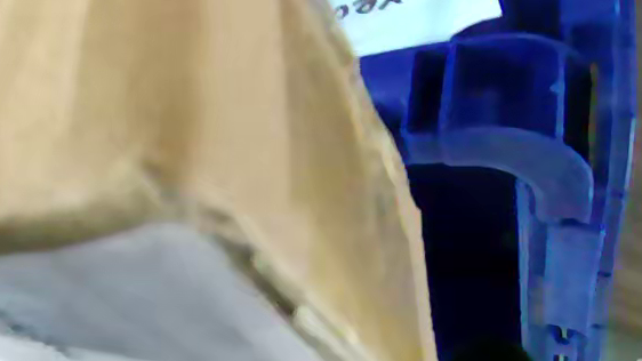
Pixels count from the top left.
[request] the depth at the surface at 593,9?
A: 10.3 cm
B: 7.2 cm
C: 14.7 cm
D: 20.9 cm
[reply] D
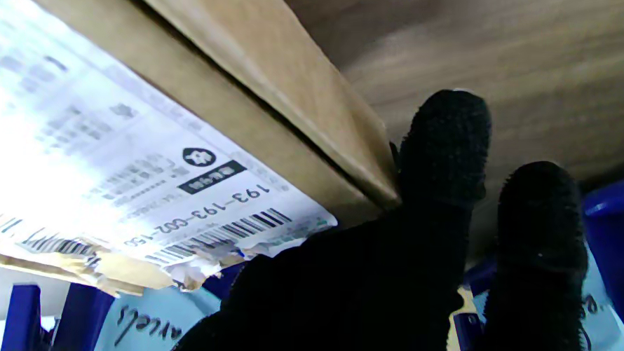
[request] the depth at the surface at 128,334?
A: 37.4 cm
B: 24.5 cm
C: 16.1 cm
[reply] B
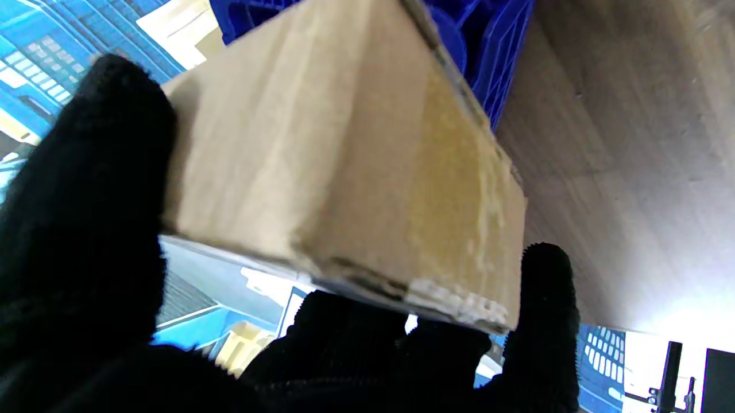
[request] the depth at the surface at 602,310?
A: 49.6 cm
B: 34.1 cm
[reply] A
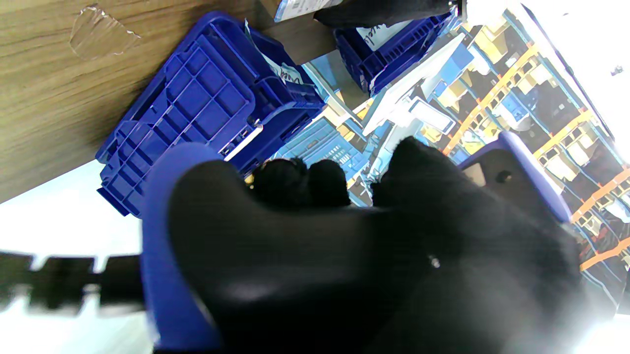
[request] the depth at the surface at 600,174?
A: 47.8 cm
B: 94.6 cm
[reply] B
